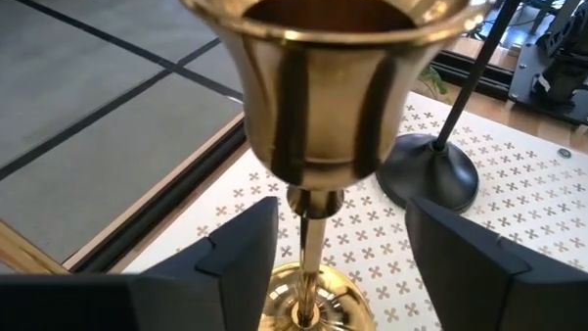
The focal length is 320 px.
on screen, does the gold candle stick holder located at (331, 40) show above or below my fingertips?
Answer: Above
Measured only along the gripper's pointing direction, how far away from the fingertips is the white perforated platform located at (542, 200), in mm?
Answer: 92 mm
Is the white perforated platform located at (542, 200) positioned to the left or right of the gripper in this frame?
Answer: Right
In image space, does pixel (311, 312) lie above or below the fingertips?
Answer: Below
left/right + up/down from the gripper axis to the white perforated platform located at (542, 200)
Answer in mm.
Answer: Right: 142 mm, down: 43 mm
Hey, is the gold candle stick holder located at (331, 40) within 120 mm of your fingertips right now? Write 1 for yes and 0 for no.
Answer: 1
